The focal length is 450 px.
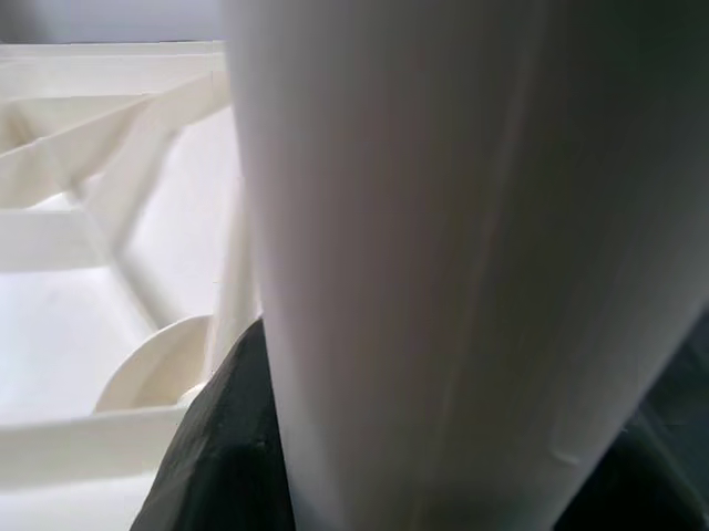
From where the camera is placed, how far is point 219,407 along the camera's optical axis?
62 millimetres

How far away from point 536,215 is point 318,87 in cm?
2.4

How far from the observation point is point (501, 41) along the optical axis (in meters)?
0.036

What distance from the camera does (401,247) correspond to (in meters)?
0.045

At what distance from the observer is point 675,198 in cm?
4.3

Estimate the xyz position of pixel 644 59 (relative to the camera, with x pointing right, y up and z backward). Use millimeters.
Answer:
(23, 16, -36)

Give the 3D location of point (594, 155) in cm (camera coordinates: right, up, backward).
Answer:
(2.2, 0.9, -4.0)

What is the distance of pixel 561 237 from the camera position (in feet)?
0.147

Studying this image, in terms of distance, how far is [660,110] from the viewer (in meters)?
0.037

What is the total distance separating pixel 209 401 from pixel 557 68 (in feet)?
0.195

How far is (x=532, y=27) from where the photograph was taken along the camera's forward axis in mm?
35

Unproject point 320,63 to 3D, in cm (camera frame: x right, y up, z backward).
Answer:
(-0.3, 1.8, -4.1)

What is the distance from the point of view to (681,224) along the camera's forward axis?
0.149 ft

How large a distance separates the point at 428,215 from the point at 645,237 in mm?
22

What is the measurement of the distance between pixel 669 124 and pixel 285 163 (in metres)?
0.035

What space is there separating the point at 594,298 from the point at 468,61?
1.14 inches

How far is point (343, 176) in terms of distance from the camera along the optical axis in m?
0.043
